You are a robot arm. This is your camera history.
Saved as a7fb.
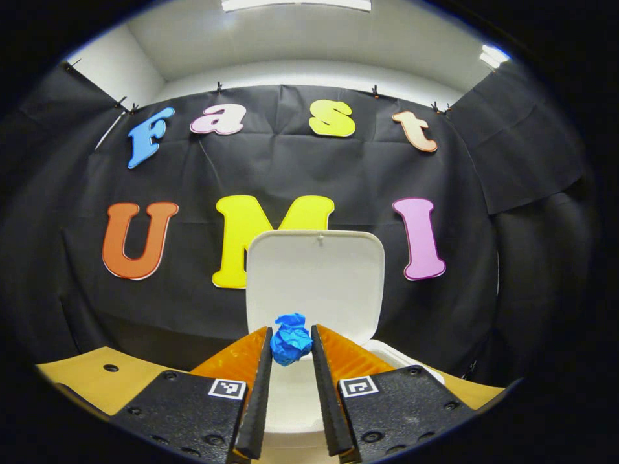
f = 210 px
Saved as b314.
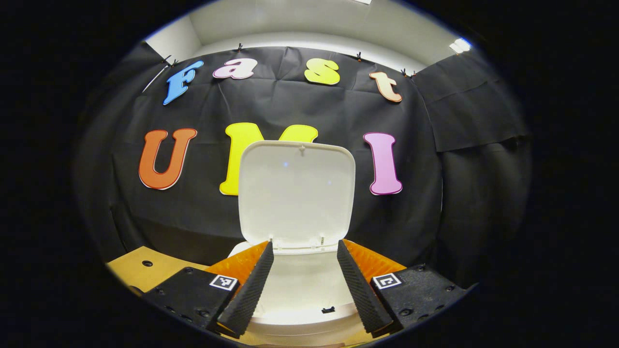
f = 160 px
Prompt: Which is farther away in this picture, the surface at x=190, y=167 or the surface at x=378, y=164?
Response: The surface at x=378, y=164.

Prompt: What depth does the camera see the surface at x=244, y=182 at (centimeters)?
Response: 22.1 centimeters.

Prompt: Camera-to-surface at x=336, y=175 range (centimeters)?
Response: 24.7 centimeters.

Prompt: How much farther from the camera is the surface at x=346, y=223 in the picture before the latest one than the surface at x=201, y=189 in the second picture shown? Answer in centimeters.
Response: 19.7 centimeters.

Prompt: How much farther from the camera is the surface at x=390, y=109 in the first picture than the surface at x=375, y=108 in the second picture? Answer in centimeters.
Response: 14.1 centimeters.

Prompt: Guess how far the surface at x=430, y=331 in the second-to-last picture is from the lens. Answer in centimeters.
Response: 50.5 centimeters.

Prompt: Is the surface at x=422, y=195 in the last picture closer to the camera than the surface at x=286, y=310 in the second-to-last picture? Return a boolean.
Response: False

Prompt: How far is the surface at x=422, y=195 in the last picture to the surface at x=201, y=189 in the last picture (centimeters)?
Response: 88.0 centimeters.

